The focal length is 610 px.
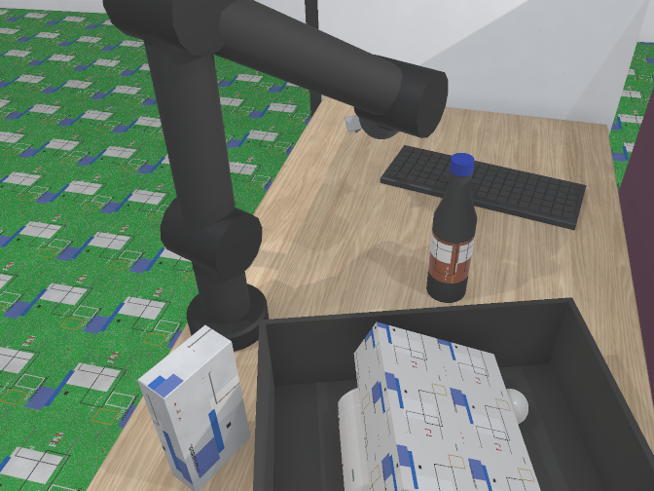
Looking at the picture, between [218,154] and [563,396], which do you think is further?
[563,396]

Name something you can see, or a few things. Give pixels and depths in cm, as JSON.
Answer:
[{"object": "box", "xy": [198, 406], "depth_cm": 62.2}, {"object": "bottle", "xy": [453, 234], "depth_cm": 81.1}, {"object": "keyboard", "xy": [490, 187], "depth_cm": 109.4}]

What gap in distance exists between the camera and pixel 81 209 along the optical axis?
2261mm

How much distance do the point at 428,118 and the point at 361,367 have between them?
1.036 ft

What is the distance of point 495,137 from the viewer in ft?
4.121

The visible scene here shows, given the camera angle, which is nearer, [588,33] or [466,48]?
[588,33]

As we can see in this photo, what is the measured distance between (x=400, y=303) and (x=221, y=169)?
35.1cm

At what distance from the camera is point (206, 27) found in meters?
0.582

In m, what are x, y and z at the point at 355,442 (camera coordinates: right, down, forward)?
(0.031, 0.212, 0.652)

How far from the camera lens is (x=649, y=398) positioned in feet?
2.464

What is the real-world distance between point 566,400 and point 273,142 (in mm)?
2019

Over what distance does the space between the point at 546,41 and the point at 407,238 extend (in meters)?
0.549

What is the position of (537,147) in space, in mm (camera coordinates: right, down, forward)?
(432, -201, 1222)

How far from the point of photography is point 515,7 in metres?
1.191

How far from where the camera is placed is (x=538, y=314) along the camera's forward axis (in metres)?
0.732

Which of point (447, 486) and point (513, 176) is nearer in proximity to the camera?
point (447, 486)

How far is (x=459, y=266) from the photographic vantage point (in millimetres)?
849

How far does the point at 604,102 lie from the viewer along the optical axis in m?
1.259
